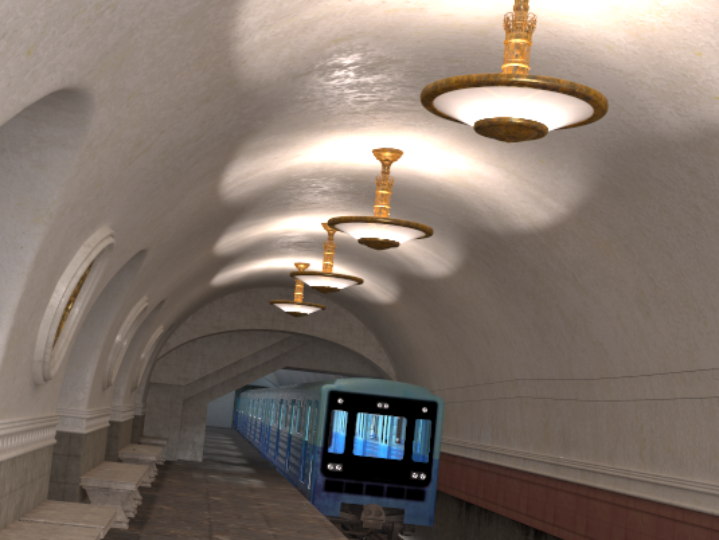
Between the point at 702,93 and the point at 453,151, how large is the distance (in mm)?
3659

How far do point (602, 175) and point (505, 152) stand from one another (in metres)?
1.03

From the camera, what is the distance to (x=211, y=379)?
26.8m

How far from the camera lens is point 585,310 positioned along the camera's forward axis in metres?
12.6

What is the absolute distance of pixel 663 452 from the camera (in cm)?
1140

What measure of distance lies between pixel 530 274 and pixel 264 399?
1029 inches

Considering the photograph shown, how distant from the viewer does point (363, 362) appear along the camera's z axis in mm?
28166

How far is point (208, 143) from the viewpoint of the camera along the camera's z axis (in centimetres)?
896

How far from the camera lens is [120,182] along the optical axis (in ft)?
25.3

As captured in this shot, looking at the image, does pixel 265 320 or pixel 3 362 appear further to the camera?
pixel 265 320

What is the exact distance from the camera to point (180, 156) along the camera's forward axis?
8.71 m

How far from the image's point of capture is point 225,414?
206ft

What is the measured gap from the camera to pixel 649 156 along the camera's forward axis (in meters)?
8.93

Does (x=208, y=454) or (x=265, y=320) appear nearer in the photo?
(x=265, y=320)

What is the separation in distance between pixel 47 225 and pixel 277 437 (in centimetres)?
2444

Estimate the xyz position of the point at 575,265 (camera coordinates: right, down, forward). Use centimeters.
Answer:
(214, -4, 1208)

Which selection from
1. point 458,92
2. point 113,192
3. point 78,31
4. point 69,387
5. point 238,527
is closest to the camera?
point 78,31

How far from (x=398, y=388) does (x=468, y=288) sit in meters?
4.96

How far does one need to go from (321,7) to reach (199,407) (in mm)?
21566

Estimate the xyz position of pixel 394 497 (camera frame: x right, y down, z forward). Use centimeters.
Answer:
(59, 389, 2042)

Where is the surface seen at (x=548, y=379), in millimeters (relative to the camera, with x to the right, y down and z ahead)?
(2308, 1343, 14800)

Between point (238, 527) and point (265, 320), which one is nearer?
point (238, 527)

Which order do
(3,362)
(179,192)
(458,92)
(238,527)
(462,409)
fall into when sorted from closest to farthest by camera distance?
(458,92), (3,362), (179,192), (238,527), (462,409)
